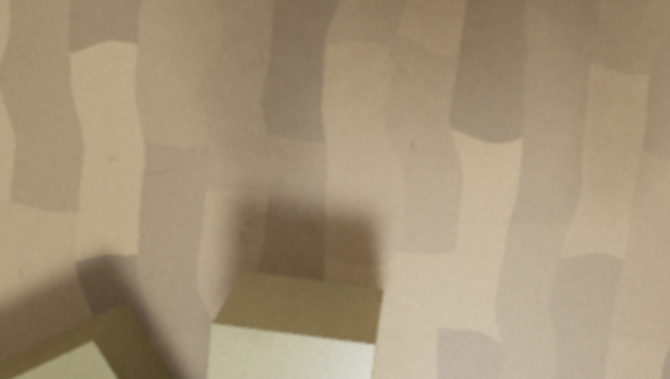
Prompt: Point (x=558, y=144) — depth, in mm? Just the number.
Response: 229

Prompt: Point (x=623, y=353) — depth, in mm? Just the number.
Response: 239

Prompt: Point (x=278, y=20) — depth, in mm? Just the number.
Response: 228

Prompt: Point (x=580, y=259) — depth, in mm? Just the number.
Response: 235

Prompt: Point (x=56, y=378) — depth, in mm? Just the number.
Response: 228

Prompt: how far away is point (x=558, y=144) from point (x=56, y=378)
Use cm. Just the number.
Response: 12.2

